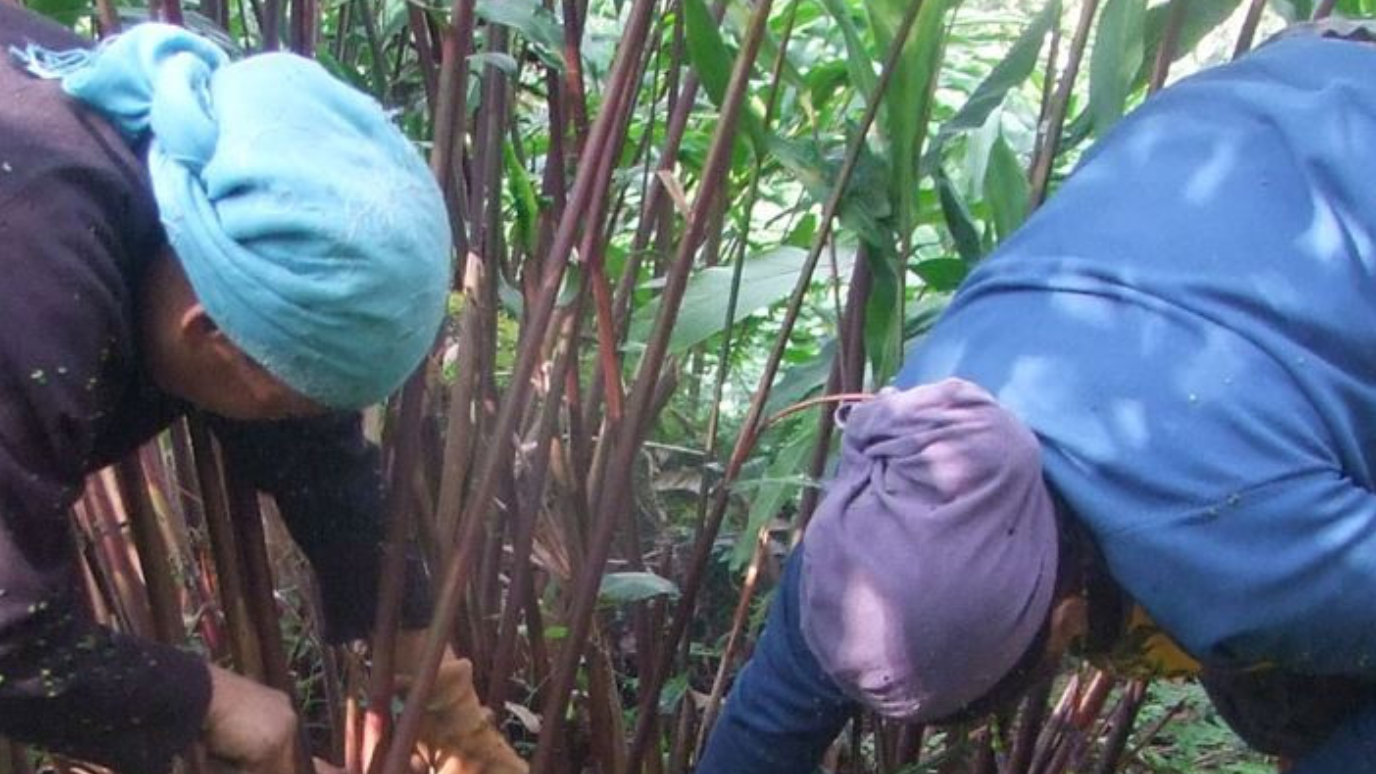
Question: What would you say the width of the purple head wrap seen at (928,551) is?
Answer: 17cm

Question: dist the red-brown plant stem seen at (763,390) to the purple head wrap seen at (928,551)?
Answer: 39cm

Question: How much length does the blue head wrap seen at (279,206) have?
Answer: 29cm

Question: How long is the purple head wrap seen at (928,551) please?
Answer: 24cm

